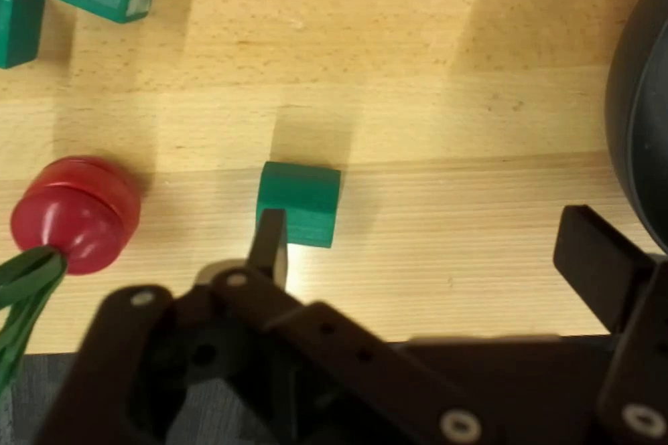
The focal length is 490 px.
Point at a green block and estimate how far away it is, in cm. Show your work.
Location: (304, 199)
Opposite edges: (257, 198), (336, 209)
Apparent size = √((336 − 257)² + (209 − 198)²) = 80 px
Physical size ≈ 3.6 cm
Depth = focal length × physical size ÷ apparent size = 490 × 3.6 ÷ 80 = 22.1 cm
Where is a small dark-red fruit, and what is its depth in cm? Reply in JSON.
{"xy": [76, 215], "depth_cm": 21.4}
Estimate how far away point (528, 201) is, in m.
0.262
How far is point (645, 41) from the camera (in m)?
0.165
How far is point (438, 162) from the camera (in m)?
0.252
